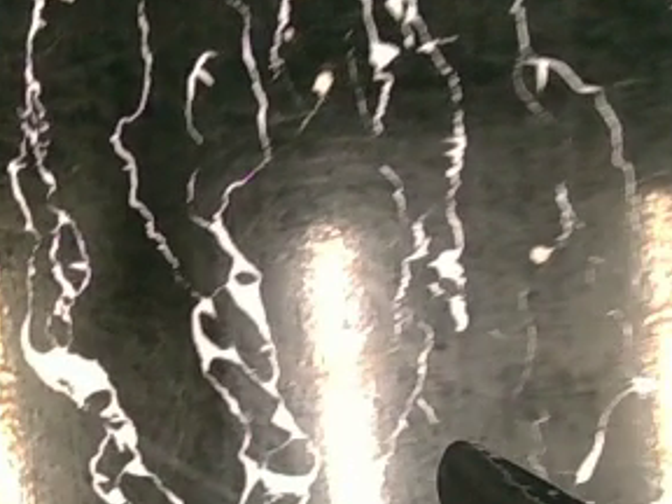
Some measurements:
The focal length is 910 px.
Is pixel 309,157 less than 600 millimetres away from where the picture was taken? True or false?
true
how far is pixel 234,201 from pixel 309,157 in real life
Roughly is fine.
27 millimetres
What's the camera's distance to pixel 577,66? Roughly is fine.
310 millimetres
